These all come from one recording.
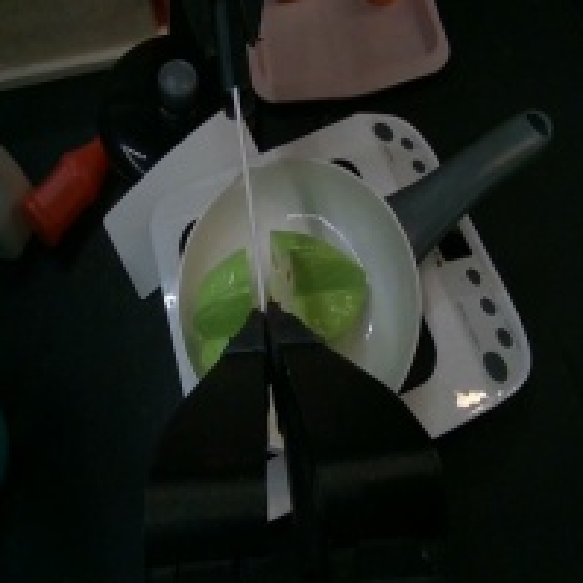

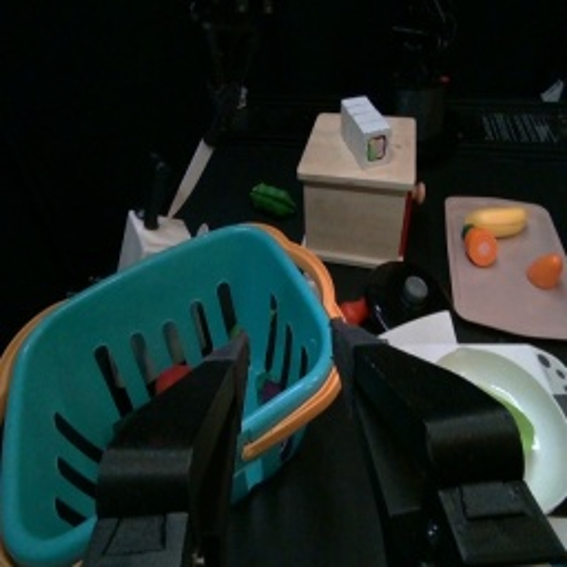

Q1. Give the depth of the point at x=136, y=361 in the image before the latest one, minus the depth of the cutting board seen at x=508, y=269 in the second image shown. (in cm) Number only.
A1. -18.4

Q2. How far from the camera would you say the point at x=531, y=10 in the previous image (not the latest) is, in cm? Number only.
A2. 37.6

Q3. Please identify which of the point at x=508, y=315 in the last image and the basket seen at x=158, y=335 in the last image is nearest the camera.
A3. basket seen at x=158, y=335 in the last image

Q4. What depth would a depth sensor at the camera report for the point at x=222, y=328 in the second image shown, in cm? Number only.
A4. 38.2

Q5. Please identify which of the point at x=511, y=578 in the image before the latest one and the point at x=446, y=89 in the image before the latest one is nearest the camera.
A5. point at x=511, y=578 in the image before the latest one

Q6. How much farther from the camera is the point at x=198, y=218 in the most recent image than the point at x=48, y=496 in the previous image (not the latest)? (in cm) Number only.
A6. 34.4

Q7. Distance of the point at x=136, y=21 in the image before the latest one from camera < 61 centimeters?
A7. Yes

